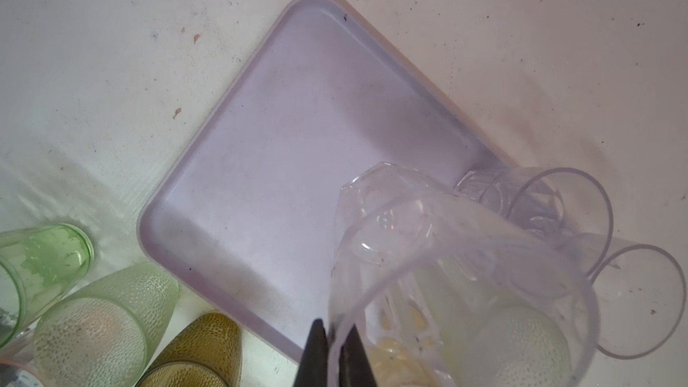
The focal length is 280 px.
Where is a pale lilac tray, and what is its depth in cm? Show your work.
Pixel: (291, 165)
Edges: (202, 296), (416, 68)
Span in the image = sqrt((416 - 202)**2 + (296 - 68)**2) = 313 px
True span ~ 28.3 cm
Depth = focal length * true span / span in the image = 280 * 28.3 / 313 = 25.3 cm
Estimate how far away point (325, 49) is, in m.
0.255
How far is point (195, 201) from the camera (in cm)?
25.9
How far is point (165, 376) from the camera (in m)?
0.197
